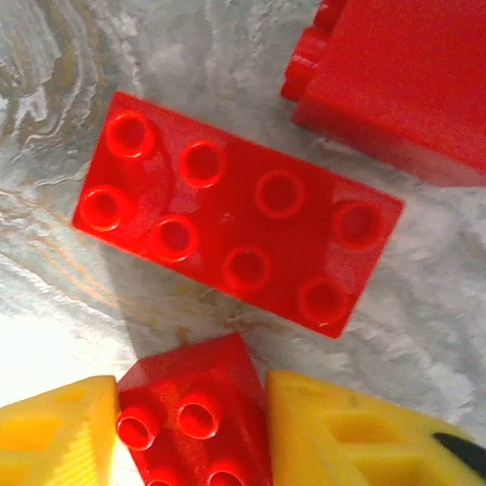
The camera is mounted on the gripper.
If I'm looking through this camera, how far away is the small red lego at (191, 422)? I need it in cm.
8.2 centimetres
